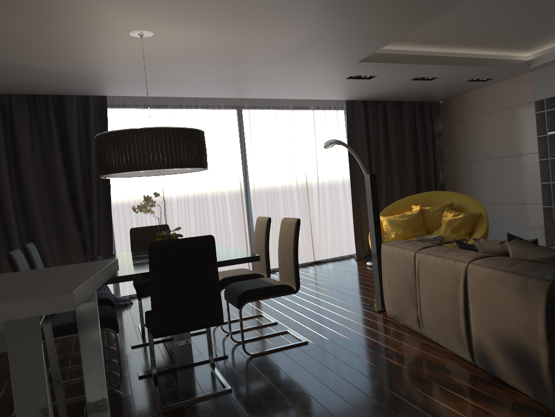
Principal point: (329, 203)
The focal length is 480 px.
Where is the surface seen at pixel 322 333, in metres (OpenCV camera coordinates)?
(-0.06, 1.06, 3.89)

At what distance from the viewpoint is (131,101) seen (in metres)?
6.21

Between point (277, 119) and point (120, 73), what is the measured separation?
2.81 meters

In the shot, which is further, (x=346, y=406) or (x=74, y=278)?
(x=346, y=406)

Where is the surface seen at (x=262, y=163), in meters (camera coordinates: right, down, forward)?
(-1.00, -0.60, 7.12)

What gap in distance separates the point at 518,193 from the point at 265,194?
369cm

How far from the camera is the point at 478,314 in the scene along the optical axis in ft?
8.98

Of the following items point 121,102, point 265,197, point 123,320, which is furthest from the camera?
point 265,197

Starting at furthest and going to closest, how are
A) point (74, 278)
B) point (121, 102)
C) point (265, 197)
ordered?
point (265, 197) > point (121, 102) > point (74, 278)

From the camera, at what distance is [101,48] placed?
394 cm

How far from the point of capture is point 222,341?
3.94 meters

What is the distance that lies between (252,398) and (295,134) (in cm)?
517

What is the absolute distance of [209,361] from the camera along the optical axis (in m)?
3.47

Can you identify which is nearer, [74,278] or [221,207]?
[74,278]

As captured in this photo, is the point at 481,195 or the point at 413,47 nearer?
the point at 413,47

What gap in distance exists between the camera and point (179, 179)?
6.52 meters

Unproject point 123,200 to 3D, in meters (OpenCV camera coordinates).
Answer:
(-2.66, -0.04, 6.14)

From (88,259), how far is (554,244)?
6.14 m

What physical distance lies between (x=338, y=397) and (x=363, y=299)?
7.45 ft

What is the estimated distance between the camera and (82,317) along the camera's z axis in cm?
159

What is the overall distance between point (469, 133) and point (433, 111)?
925 millimetres

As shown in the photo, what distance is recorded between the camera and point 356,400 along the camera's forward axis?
262 centimetres

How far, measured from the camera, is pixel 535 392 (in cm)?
234
